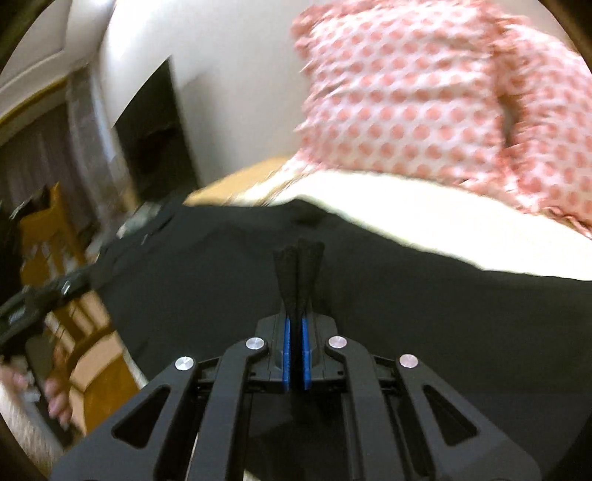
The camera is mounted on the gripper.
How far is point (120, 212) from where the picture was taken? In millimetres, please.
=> 2251 millimetres
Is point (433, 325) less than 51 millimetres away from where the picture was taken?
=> no
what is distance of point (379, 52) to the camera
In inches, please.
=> 12.1 inches
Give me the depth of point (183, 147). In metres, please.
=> 0.751 metres
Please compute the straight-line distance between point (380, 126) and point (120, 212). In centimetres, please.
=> 301.9 centimetres
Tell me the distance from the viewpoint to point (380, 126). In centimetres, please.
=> 36.5 centimetres
